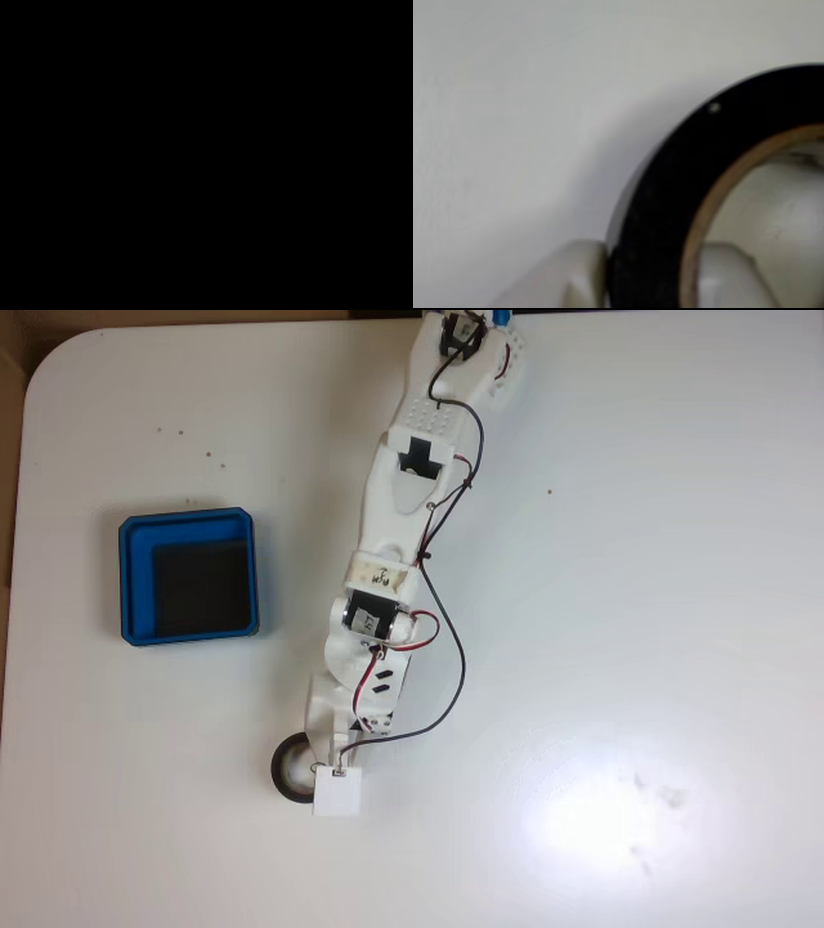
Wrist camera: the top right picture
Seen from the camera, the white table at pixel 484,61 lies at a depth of 16cm.
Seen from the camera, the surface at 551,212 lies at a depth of 14cm.
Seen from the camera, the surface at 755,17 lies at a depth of 15cm.
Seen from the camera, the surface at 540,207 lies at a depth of 14cm.
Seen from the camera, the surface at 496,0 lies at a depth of 16cm.
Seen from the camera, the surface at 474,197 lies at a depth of 14cm.
